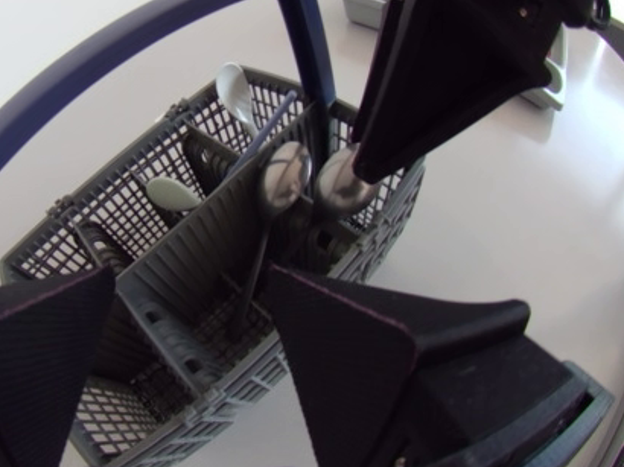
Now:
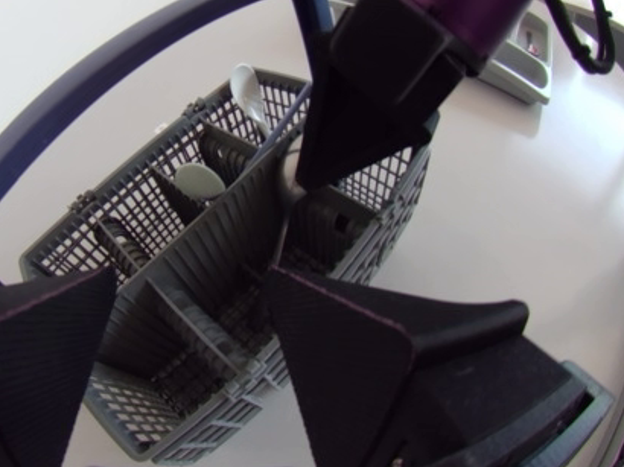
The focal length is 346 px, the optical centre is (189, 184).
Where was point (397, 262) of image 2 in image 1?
[390, 271]
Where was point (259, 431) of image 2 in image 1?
[243, 438]
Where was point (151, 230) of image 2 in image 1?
[133, 233]
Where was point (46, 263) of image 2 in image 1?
[26, 267]
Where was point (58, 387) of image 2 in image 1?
on the gripper
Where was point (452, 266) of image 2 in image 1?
[453, 279]
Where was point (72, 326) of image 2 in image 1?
on the gripper
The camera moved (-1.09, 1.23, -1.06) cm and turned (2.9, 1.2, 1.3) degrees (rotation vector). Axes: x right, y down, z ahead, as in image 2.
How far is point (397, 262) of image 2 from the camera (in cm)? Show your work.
In image 1: (390, 271)
Lens distortion: too large to triangulate
Estimated depth ≈ 23.2 cm
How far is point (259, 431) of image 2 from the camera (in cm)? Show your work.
In image 1: (243, 438)
Lens distortion: too large to triangulate
Estimated depth ≈ 19.0 cm
